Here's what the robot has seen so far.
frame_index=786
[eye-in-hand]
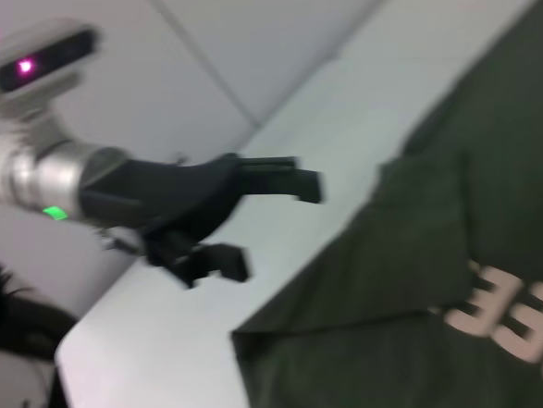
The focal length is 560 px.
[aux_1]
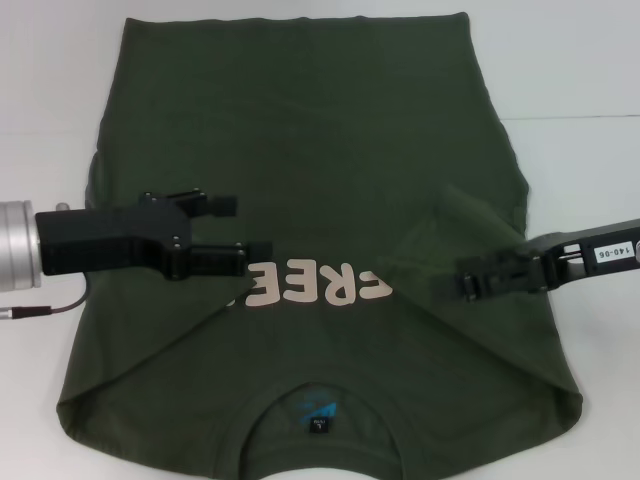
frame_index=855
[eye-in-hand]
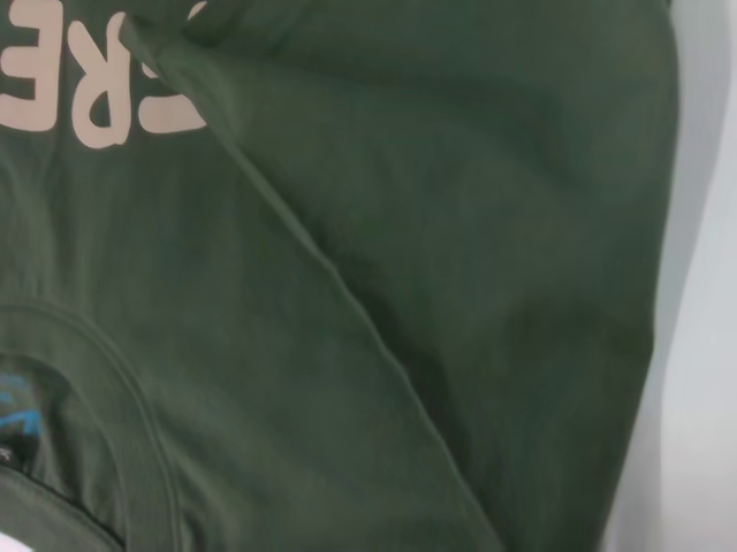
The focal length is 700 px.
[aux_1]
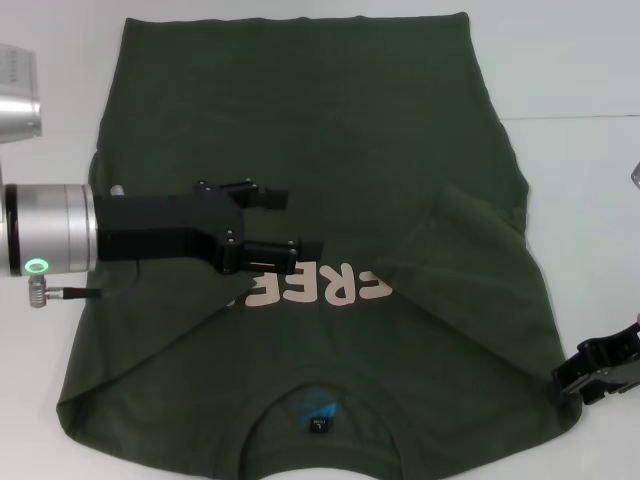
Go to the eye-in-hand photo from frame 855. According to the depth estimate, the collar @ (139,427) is 26.5 cm from the camera.
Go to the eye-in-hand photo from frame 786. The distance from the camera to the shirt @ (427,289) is 44.6 cm.
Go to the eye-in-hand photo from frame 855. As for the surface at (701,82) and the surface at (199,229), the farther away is the surface at (199,229).
